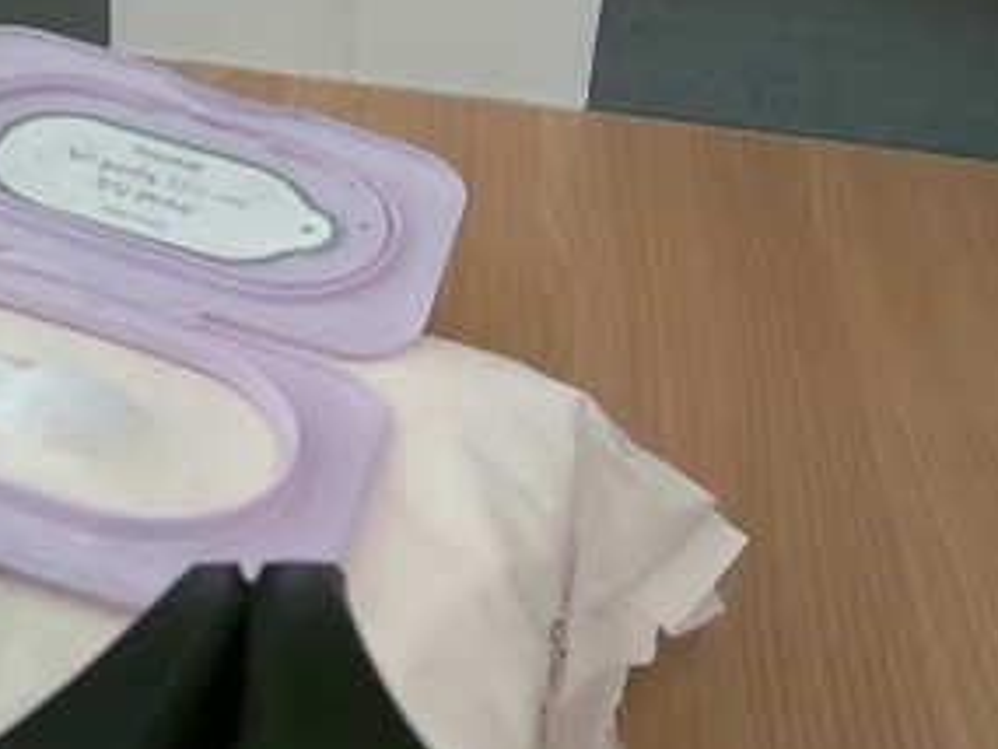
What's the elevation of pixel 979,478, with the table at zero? around 0.0 cm
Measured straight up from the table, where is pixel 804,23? around 3.7 cm
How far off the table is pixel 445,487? around 6.8 cm
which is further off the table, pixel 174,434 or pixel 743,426 pixel 174,434
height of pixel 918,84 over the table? around 2.3 cm
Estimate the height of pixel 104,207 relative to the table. around 7.8 cm
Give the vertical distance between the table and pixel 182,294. around 7.4 cm
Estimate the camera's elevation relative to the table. around 21.4 cm
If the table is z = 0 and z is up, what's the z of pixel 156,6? around 1.6 cm
